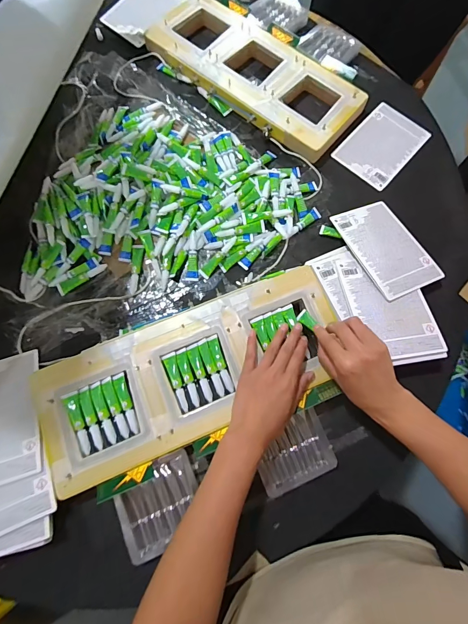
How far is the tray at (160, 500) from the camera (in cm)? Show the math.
Edges: (183, 449), (134, 565)
Real span ≈ 16.3 cm
Span in the image = √((183 − 134)² + (565 − 449)²) = 126 px
Focal length ≈ 350 px
Distance = focal length × real span ÷ span in the image = 350 × 16.3 ÷ 126 = 45.3 cm
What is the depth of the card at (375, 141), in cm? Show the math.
Edges: (407, 117), (355, 175)
Real span ≈ 14.6 cm
Span in the image = √((407 − 355)² + (175 − 117)²) = 78 px
Distance = focal length × real span ÷ span in the image = 350 × 14.6 ÷ 78 = 65.5 cm
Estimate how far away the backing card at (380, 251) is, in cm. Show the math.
Edges: (356, 208), (417, 290)
Real span ≈ 16.6 cm
Span in the image = √((417 − 356)² + (290 − 208)²) = 102 px
Distance = focal length × real span ÷ span in the image = 350 × 16.6 ÷ 102 = 57.0 cm
